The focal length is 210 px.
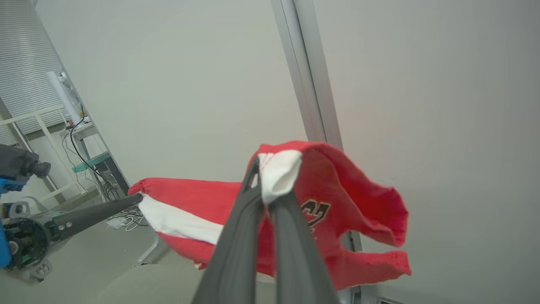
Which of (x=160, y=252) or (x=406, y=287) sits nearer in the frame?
(x=406, y=287)

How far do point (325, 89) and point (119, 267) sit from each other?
146.3 cm

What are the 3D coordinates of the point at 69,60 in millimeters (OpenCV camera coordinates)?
(-812, -364, 809)

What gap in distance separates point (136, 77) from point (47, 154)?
2323mm

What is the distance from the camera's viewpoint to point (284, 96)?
43.6 cm

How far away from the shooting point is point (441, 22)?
10.65 inches

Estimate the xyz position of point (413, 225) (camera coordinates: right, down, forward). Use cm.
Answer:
(29.7, 15.6, 41.9)

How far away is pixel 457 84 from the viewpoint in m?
0.290

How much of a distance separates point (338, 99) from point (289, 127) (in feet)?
0.400

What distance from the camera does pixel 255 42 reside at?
1.363 feet

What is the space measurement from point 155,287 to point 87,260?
1344 mm

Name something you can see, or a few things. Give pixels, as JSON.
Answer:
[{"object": "garment", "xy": [346, 203]}]

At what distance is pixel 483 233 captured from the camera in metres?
0.355

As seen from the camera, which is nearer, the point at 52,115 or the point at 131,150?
the point at 131,150

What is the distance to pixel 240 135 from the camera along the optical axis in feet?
1.791

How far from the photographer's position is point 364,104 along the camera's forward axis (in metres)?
0.369

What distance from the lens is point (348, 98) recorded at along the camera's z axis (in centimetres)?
37.9

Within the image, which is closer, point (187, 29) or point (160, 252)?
point (187, 29)
